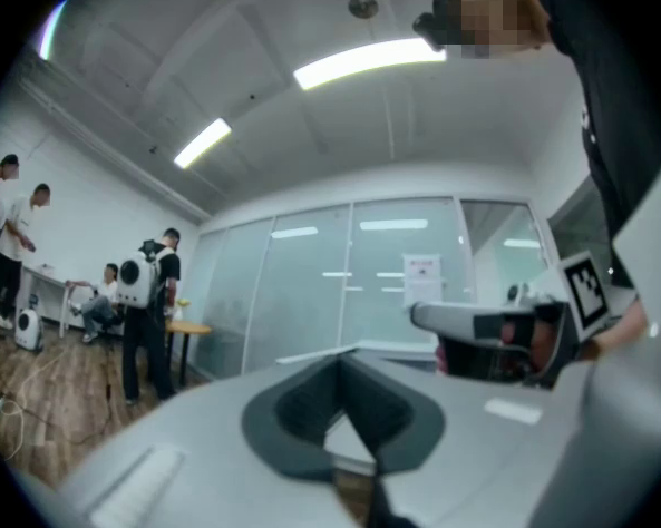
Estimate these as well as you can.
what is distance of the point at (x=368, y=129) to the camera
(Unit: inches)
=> 76.9 inches
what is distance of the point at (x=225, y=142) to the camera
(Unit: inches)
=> 88.5 inches
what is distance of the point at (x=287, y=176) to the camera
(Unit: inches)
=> 96.2 inches
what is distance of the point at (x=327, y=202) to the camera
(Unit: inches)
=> 75.8 inches
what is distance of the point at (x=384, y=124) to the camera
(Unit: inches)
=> 72.0 inches
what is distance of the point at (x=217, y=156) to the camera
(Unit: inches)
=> 98.3 inches
